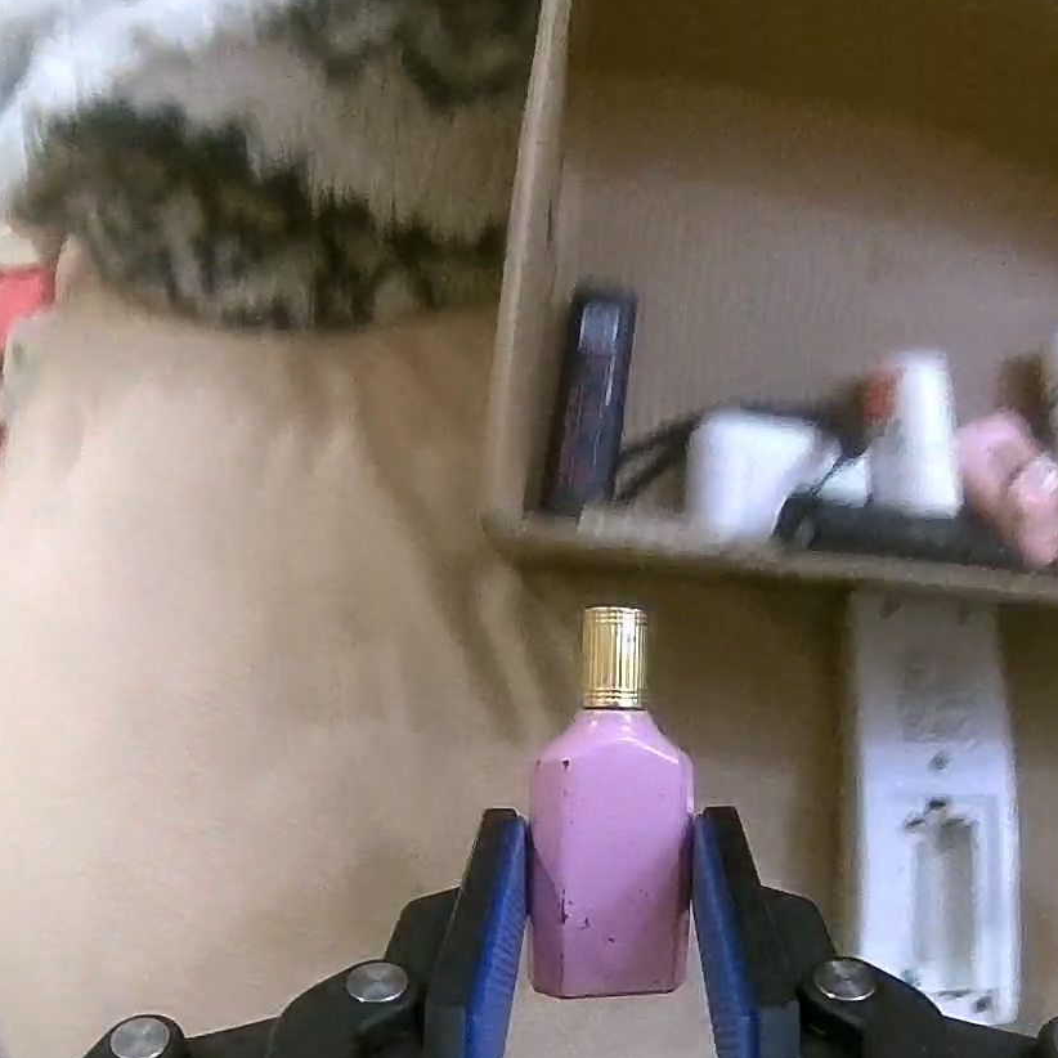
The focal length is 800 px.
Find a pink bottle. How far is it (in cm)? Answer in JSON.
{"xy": [612, 881], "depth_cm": 11.1}
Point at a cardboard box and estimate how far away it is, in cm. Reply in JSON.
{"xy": [875, 134], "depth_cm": 23.5}
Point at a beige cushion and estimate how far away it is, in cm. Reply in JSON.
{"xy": [258, 726], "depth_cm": 19.4}
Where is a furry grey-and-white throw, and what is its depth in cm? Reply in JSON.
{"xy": [258, 134], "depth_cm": 18.4}
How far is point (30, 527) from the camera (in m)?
0.207
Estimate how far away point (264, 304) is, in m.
0.228
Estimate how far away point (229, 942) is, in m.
0.175
